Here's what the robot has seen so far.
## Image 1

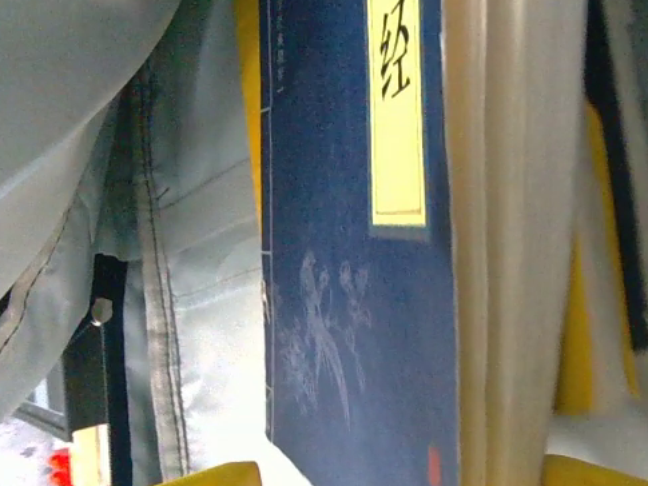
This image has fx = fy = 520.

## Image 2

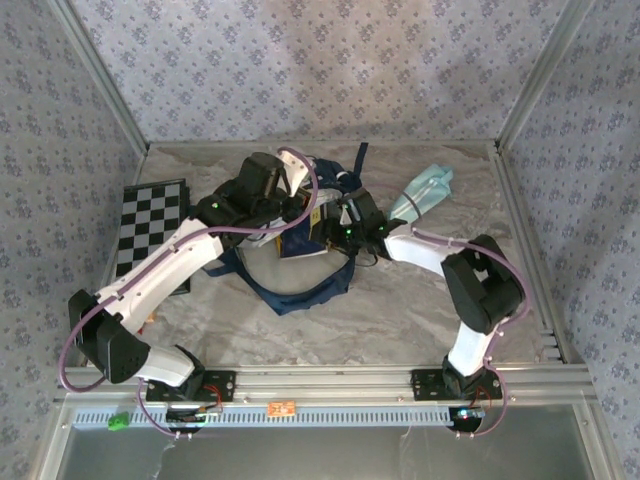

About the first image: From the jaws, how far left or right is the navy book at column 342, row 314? left 1.2 centimeters
